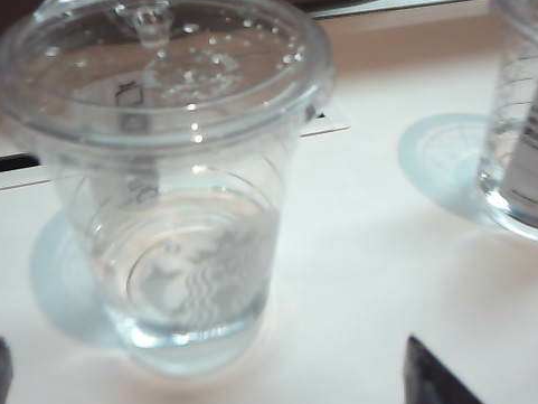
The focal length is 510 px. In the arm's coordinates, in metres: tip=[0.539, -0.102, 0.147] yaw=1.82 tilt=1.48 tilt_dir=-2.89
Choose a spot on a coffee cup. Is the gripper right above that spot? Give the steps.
Coffee cup: at (166, 206)
Spot straight below the gripper: below the image
Gap right in the image ≈ -0.042 m
Gap up in the image ≈ 0.156 m
Image right, in the arm's axes = (cos(yaw), sin(yaw)) = (cos(1.82), sin(1.82)) = (-0.247, 0.969)
Image up, in the arm's axes = (-sin(yaw), cos(yaw)) = (-0.969, -0.247)
Move = gap right × image right + gap up × image up = -0.042 × (-0.247, 0.969) + 0.156 × (-0.969, -0.247) = (-0.141, -0.079) m
Target = tip + move = (0.539, -0.102) + (-0.141, -0.079) = (0.398, -0.181) m
Distance to move = √((-0.141)² + (-0.079)²) = 0.162 m
Lined up (within 0.02 m)? 0.162 ≥ 0.02, so no
